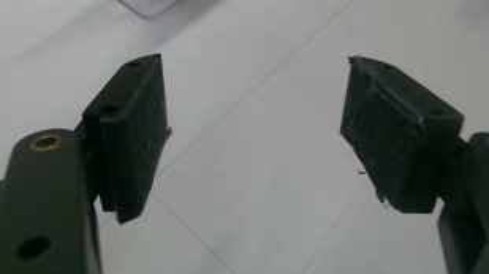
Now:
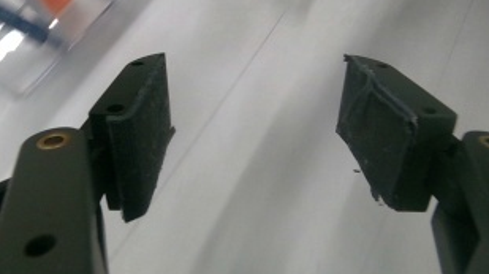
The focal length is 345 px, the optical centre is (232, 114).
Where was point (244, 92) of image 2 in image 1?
[309, 51]
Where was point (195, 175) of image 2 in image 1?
[272, 91]
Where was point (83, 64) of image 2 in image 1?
[195, 9]
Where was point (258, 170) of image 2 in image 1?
[315, 97]
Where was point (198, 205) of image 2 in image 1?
[273, 108]
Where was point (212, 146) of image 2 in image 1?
[285, 77]
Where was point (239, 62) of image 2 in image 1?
[307, 33]
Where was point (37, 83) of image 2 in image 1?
[160, 13]
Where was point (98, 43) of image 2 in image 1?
out of view
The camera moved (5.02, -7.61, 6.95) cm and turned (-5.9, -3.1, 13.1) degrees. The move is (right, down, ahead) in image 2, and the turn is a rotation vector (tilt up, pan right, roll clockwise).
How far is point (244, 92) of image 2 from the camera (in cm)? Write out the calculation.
Match in image 1: (309, 51)
Lens distortion: small
With the camera's turn undone = (309, 51) rotated by (5.9, 3.1, -13.1) degrees = (310, -6)
Shift in y = -6 - 92 = -98 px
Pixels from centre = -6 - 114 = -120 px
Depth = (focal length * move down - pixels from centre * move ahead) / shift = (345 * (-7.61) - (-120) * 6.95) / (-98) = (-2625.45 - (-834)) / (-98) = -1791.45 / (-98) = 18.3 cm
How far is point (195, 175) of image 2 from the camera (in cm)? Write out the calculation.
Match in image 1: (272, 91)
Lens distortion: small
With the camera's turn undone = (272, 91) rotated by (5.9, 3.1, -13.1) degrees = (281, 44)
Shift in y = 44 - 175 = -131 px
Pixels from centre = 44 - 114 = -70 px
Depth = (focal length * move down - pixels from centre * move ahead) / shift = (345 * (-7.61) - (-70) * 6.95) / (-131) = (-2625.45 - (-486.5)) / (-131) = -2138.95 / (-131) = 16.3 cm
